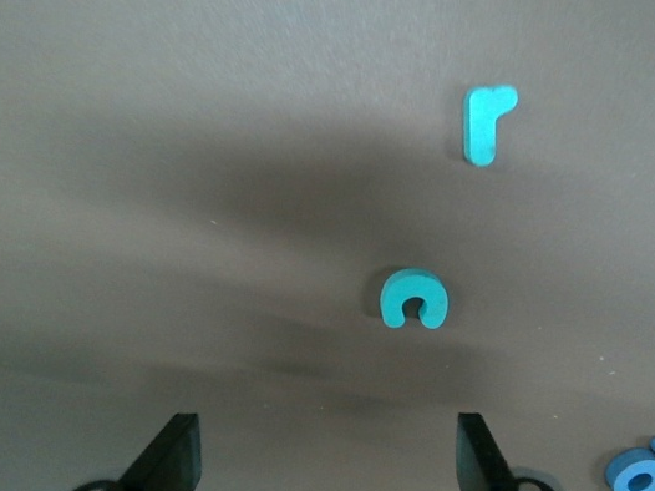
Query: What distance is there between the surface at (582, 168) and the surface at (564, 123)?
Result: 18 millimetres
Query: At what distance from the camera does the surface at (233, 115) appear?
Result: 161 millimetres
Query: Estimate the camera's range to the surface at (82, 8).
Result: 151 millimetres
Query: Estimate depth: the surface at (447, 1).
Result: 151 millimetres
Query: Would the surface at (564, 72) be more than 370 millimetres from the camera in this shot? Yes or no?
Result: no
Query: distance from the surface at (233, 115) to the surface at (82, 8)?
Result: 54 millimetres
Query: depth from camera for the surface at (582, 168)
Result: 167 millimetres
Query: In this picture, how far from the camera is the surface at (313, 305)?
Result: 182 millimetres
